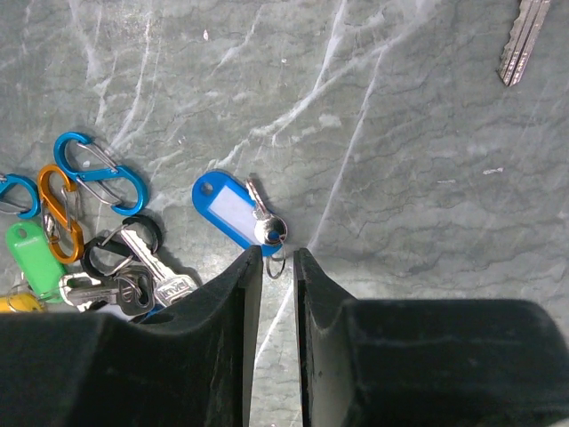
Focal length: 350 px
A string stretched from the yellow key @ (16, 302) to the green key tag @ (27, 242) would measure 45 millimetres.
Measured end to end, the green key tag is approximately 49 millimetres.
